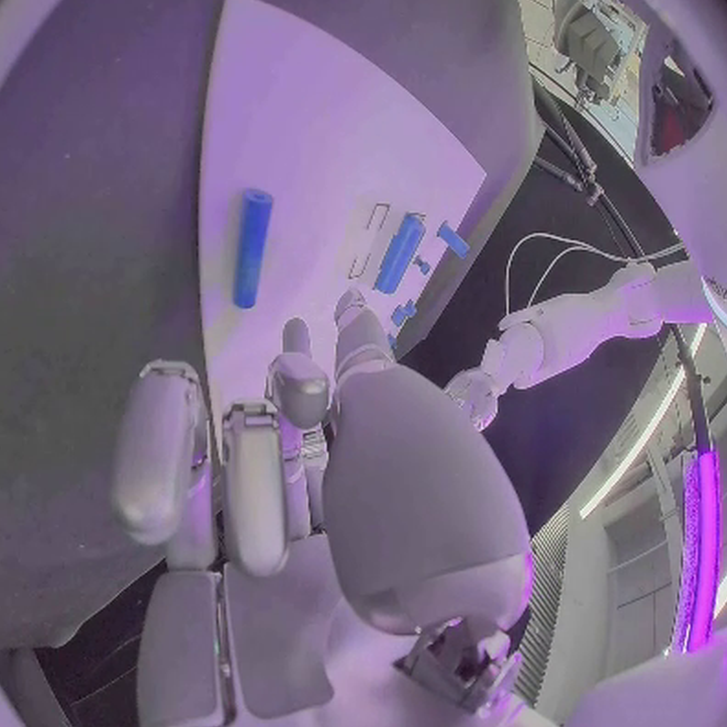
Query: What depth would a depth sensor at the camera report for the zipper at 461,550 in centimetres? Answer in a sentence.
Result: The camera can't see the zipper from here.
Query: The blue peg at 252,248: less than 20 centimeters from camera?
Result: Yes
